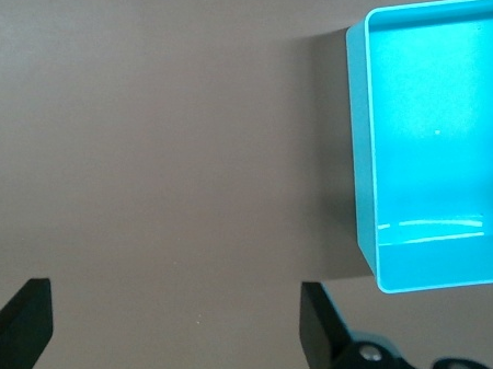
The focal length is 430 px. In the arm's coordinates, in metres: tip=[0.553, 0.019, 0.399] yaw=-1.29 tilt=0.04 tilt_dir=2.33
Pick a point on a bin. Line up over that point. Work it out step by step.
Bin: at (360, 146)
Spot straight below the gripper: (209, 140)
Error right in the picture: about 0.188 m
Error up in the picture: about -0.002 m
Picture right, in the arm's axes = (cos(yaw), sin(yaw)) = (cos(-1.29), sin(-1.29)) = (0.277, -0.961)
Picture up, in the arm's axes = (-sin(yaw), cos(yaw)) = (0.961, 0.277)
Move = error right * picture right + error up * picture up = 0.188 * (0.277, -0.961) + (-0.002) * (0.961, 0.277) = (0.050, -0.181) m
Target = tip + move = (0.553, 0.019) + (0.050, -0.181) = (0.603, -0.162) m
Distance to move = sqrt(0.050^2 + (-0.181)^2) = 0.188 m
Lined up before the move (within 0.02 m)? 0.188 >= 0.02, so no
